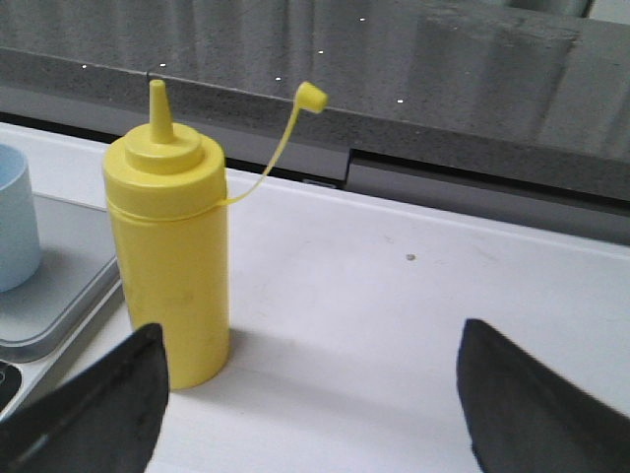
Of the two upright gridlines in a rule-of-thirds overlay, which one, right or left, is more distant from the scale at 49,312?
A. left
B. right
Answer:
B
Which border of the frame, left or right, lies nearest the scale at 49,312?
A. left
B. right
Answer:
A
